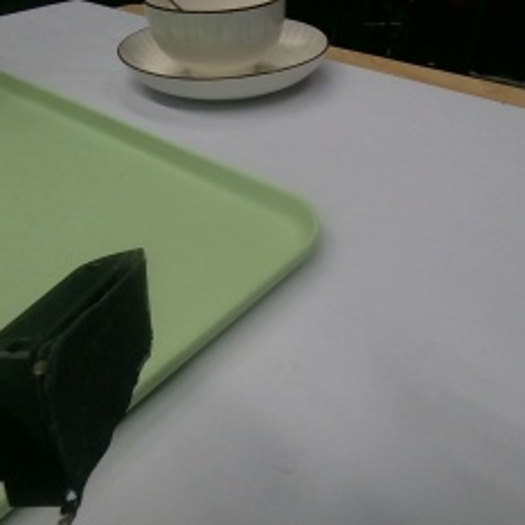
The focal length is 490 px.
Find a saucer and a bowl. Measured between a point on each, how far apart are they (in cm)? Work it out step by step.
Saucer: at (143, 52), depth ≈ 42.6 cm
Bowl: at (215, 34), depth ≈ 36.3 cm
Offset in the image plane ≈ 7.5 cm
Depth offset = 42.6 - 36.3 = 6.3 cm
Total distance = √(offset in the image plane² + depth offset²) = √(7.5² + 6.3²) = 9.8 cm
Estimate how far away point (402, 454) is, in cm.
17.2
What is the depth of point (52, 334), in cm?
6.5
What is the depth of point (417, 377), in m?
0.196
